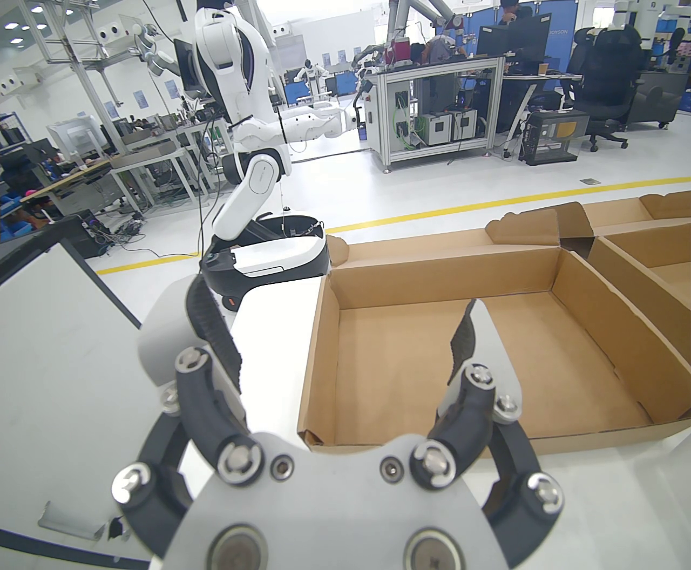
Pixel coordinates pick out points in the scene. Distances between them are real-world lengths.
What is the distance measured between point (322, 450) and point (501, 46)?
144.62 inches

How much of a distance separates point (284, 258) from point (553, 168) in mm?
2703

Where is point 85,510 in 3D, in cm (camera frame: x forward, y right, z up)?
(34.6, -38.7, -34.1)

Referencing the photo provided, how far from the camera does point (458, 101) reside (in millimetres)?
2938

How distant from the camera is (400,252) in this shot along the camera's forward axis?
1.838 ft

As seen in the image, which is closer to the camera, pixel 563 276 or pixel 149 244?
pixel 563 276

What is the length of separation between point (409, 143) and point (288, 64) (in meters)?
3.170

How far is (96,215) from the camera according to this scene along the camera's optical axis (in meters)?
3.604

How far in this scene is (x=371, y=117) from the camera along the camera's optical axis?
283.8 centimetres

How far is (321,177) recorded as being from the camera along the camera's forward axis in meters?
3.101

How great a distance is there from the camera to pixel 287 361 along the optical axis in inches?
13.72

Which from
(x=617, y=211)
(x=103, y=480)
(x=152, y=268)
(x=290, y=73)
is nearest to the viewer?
(x=103, y=480)

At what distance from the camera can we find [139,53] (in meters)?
2.637

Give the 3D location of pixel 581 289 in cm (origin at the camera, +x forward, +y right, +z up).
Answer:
(29.2, 29.1, -0.1)

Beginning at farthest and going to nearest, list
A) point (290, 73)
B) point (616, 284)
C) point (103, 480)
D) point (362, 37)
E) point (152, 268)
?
point (290, 73)
point (362, 37)
point (152, 268)
point (103, 480)
point (616, 284)

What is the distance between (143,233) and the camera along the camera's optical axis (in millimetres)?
2856

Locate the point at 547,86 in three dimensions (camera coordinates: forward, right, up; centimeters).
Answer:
(250.8, 223.5, 215.2)

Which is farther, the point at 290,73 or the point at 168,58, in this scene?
the point at 290,73

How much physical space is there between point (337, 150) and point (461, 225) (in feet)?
8.933

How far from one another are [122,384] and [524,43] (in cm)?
365.0

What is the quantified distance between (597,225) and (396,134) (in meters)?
2.724

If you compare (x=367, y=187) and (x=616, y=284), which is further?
(x=367, y=187)

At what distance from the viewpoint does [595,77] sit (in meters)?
2.206
